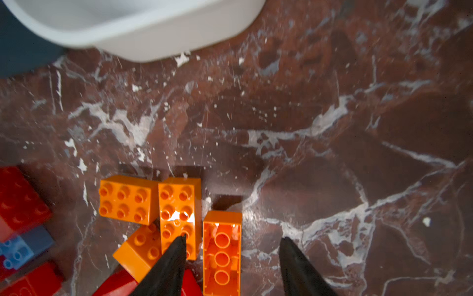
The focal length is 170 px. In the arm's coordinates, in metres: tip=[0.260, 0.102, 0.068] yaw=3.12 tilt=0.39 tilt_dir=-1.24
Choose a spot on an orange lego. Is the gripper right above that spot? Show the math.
Orange lego: pixel (222, 223)
Where the gripper would land: (237, 199)
Gap right in the picture ≈ -0.011 m
Gap up in the picture ≈ -0.011 m
Picture right, in the arm's axes = (cos(yaw), sin(yaw)) = (cos(3.12), sin(3.12)) = (-1.000, 0.022)
Picture up, in the arm's axes = (-sin(yaw), cos(yaw)) = (-0.022, -1.000)
Move = gap right × picture right + gap up × picture up = -0.011 × (-1.000, 0.022) + (-0.011) × (-0.022, -1.000) = (0.011, 0.011) m
Target = tip + move = (0.260, 0.102) + (0.011, 0.011) = (0.271, 0.113) m
Length of the move = √(0.011² + 0.011²) = 0.016 m
Lined up (within 0.02 m)? 0.016 < 0.02, so yes
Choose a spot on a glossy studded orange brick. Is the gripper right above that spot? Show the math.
Glossy studded orange brick: pixel (128, 194)
Where the gripper would land: (237, 199)
Gap right in the picture ≈ -0.093 m
Gap up in the picture ≈ 0.007 m
Picture right, in the arm's axes = (cos(yaw), sin(yaw)) = (cos(3.12), sin(3.12)) = (-1.000, 0.022)
Picture up, in the arm's axes = (-sin(yaw), cos(yaw)) = (-0.022, -1.000)
Move = gap right × picture right + gap up × picture up = -0.093 × (-1.000, 0.022) + 0.007 × (-0.022, -1.000) = (0.093, -0.009) m
Target = tip + move = (0.260, 0.102) + (0.093, -0.009) = (0.353, 0.093) m
Length of the move = √(0.093² + (-0.009)²) = 0.093 m
Lined up (within 0.02 m)? 0.093 ≥ 0.02, so no
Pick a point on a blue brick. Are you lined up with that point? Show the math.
Blue brick: pixel (35, 243)
Where the gripper would land: (237, 199)
Gap right in the picture ≈ -0.207 m
Gap up in the picture ≈ -0.048 m
Picture right, in the arm's axes = (cos(yaw), sin(yaw)) = (cos(3.12), sin(3.12)) = (-1.000, 0.022)
Picture up, in the arm's axes = (-sin(yaw), cos(yaw)) = (-0.022, -1.000)
Move = gap right × picture right + gap up × picture up = -0.207 × (-1.000, 0.022) + (-0.048) × (-0.022, -1.000) = (0.208, 0.043) m
Target = tip + move = (0.260, 0.102) + (0.208, 0.043) = (0.468, 0.145) m
Length of the move = √(0.208² + 0.043²) = 0.212 m
Lined up (within 0.02 m)? 0.212 ≥ 0.02, so no
